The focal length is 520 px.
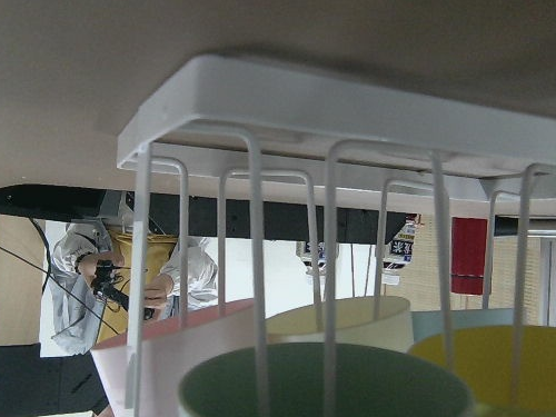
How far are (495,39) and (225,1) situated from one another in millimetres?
53

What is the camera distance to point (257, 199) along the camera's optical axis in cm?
14.7

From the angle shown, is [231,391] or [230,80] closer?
[230,80]

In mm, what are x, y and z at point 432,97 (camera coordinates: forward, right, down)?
(141, 41, -30)

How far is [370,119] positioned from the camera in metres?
0.132

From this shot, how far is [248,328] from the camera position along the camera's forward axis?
203mm

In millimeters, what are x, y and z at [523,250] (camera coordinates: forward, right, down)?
(193, 90, 16)

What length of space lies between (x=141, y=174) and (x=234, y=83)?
0.066 metres

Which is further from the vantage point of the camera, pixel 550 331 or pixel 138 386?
pixel 550 331

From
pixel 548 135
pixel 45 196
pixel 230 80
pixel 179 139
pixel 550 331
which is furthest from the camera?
pixel 45 196

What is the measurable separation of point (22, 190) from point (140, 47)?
0.494 meters

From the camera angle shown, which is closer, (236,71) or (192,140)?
(236,71)

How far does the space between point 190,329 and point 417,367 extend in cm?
8.2

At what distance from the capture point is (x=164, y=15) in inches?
3.77

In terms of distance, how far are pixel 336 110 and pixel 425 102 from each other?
1.09 inches

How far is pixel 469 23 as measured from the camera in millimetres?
95

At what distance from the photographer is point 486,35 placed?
100 mm

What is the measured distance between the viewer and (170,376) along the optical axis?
18.8 centimetres

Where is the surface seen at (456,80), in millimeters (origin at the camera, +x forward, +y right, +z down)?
(128, 43, -31)

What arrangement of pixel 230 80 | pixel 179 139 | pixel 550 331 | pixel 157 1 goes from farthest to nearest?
pixel 179 139 > pixel 550 331 > pixel 230 80 > pixel 157 1

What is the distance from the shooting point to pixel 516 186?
307 millimetres

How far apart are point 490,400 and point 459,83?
0.400ft

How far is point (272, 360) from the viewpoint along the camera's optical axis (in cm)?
17.1
